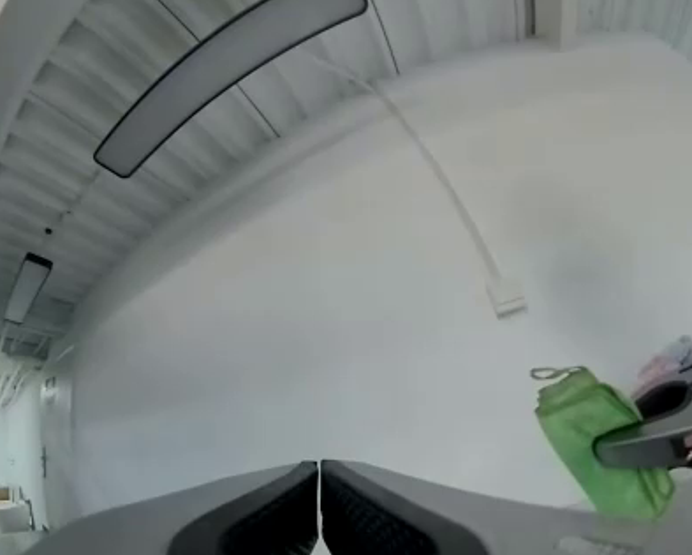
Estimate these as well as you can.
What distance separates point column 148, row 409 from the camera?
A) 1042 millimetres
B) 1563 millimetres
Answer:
A)
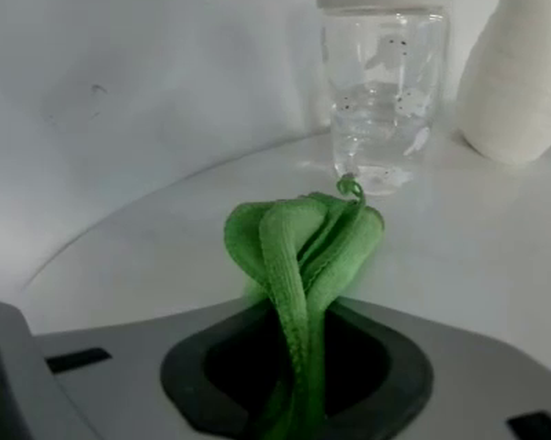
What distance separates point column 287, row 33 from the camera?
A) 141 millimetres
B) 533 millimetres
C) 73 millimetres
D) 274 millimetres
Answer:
A)
